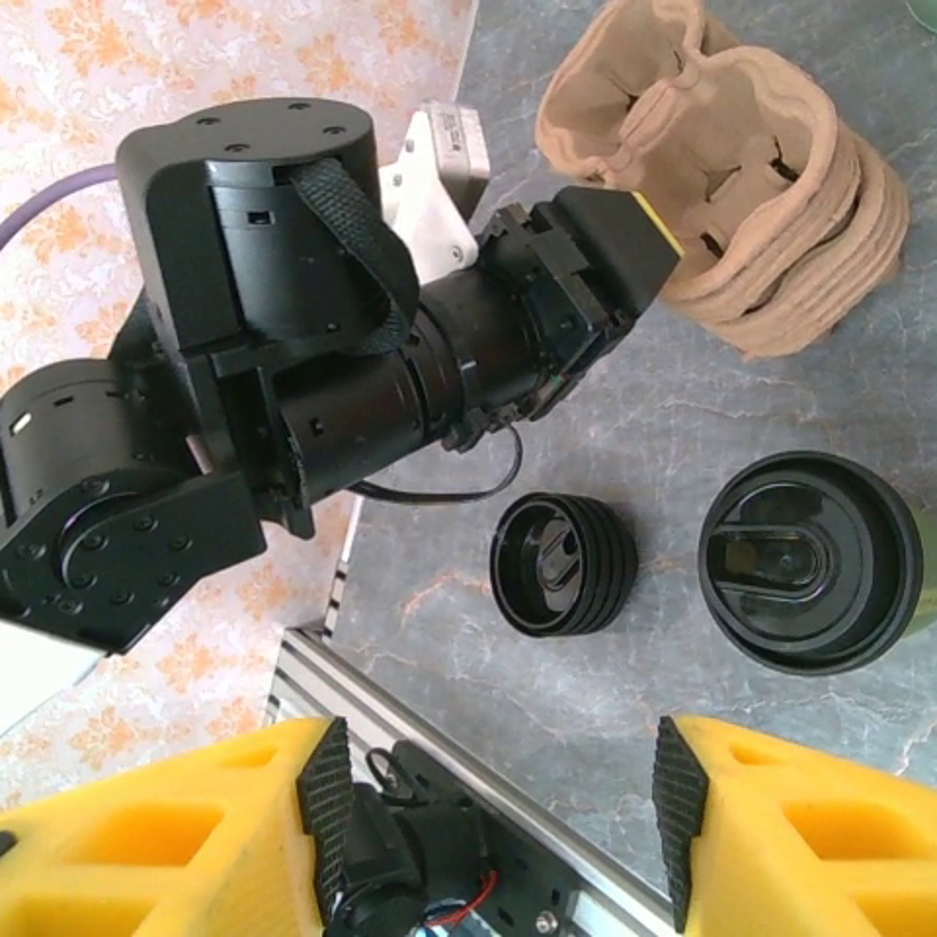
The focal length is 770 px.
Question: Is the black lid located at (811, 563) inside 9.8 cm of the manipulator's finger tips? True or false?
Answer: false

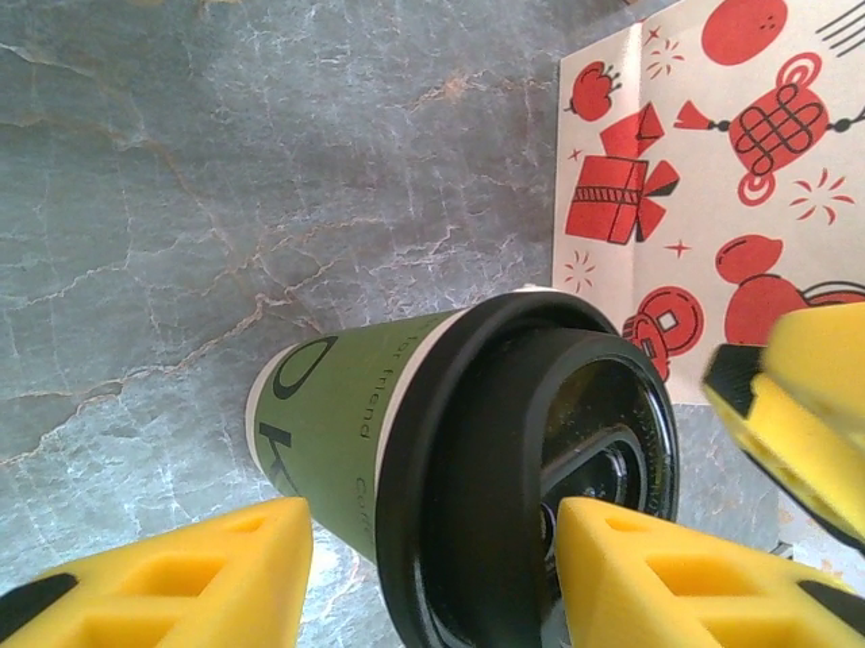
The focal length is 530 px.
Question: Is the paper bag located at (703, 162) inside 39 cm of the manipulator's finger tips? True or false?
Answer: true

